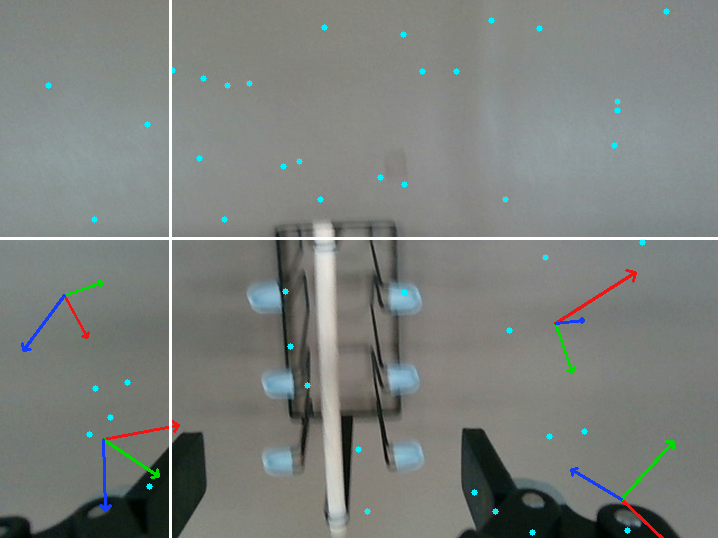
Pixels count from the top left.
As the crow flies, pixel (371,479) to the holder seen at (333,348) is 0.298 m.
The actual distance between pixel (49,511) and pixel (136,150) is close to 0.462 m.
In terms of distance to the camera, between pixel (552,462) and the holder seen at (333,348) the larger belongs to pixel (552,462).
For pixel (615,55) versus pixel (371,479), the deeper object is pixel (371,479).
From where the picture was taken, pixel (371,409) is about 0.516 m away.
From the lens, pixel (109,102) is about 0.447 m away.
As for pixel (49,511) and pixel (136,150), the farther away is pixel (49,511).
